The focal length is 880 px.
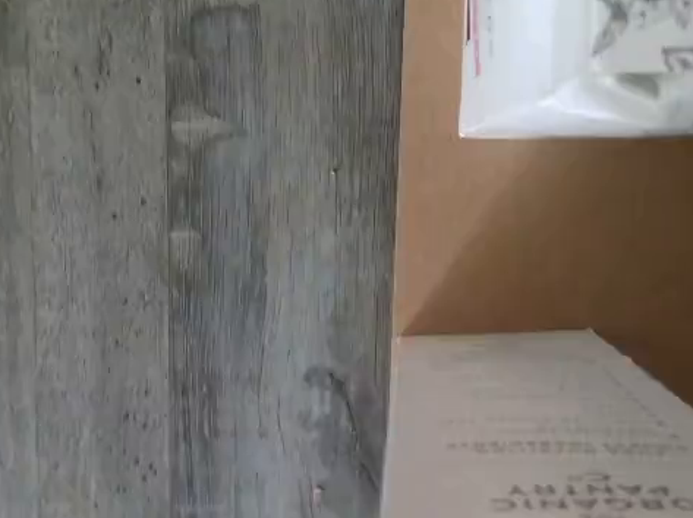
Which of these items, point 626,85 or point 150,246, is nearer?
point 626,85

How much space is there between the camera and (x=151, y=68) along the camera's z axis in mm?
359

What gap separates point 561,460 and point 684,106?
2.64 inches

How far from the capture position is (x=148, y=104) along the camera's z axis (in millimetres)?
360

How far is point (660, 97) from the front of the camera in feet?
0.366

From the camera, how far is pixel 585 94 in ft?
0.405

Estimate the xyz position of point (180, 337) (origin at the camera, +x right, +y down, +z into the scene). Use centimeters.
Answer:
(-6.9, 3.3, 36.9)

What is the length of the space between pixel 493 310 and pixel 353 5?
14.2cm

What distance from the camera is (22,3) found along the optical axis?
35.6 cm

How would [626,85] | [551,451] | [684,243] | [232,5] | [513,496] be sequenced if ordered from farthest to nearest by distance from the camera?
[232,5]
[684,243]
[551,451]
[513,496]
[626,85]

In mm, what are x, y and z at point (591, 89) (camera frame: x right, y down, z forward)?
(33, -23, 119)

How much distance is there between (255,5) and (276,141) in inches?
2.14

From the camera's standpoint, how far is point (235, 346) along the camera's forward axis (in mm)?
370

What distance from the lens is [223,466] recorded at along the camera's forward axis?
375 mm

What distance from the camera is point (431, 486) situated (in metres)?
0.141

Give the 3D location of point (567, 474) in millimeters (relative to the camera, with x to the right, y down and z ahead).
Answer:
(36, 36, 145)

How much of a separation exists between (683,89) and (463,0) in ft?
0.614

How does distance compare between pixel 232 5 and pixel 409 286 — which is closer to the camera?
pixel 409 286

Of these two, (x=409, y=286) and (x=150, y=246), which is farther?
(x=150, y=246)

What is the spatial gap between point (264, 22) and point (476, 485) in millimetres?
258

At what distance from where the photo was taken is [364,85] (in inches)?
14.12

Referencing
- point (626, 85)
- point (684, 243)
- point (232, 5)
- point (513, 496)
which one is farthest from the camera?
point (232, 5)
